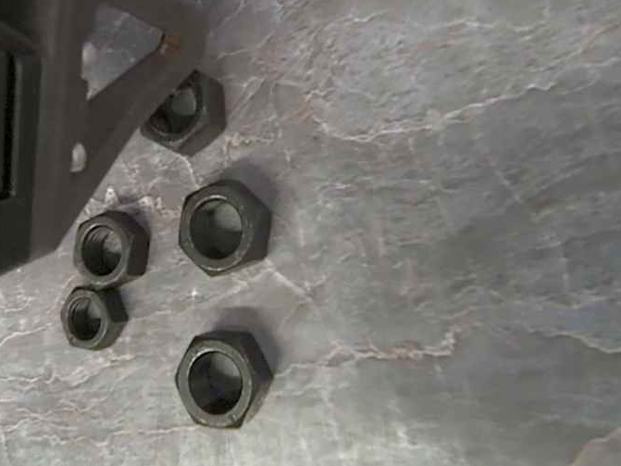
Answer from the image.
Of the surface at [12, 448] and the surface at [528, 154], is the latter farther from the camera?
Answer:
No
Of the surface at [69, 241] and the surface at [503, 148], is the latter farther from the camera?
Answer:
No
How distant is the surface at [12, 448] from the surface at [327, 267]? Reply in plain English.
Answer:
Looks like 123 mm.
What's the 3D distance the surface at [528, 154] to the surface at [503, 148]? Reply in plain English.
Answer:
About 6 mm apart.
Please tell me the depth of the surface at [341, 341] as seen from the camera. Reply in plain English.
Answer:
Close to 176 mm.
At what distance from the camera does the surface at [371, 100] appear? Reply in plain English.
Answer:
The camera is 176 mm from the surface at [371, 100].
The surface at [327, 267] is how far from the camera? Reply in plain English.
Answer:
It's about 177 mm away.
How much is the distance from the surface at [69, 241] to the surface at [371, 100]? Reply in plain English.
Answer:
Around 106 mm, point to point.
